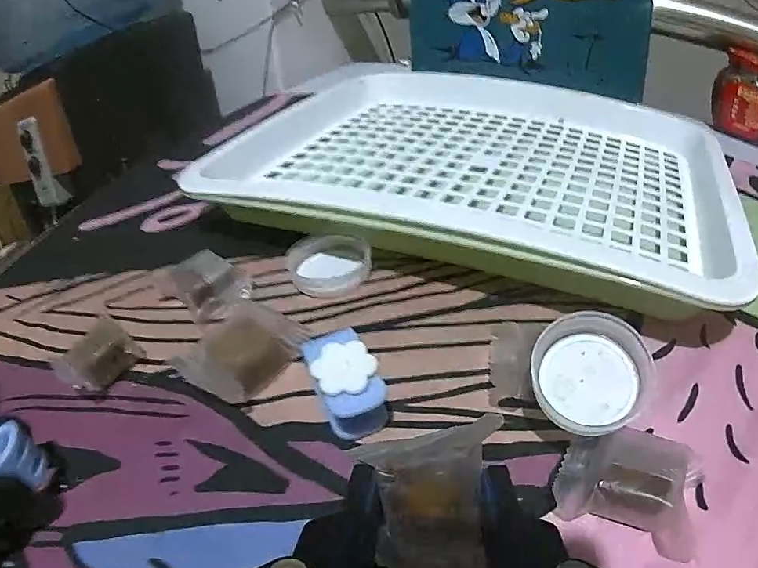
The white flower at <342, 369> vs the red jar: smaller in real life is the white flower.
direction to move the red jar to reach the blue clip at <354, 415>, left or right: left
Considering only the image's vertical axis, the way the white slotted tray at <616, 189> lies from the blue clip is up.
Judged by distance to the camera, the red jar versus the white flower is farther.
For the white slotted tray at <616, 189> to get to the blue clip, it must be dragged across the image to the left.
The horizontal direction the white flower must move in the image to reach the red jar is right.
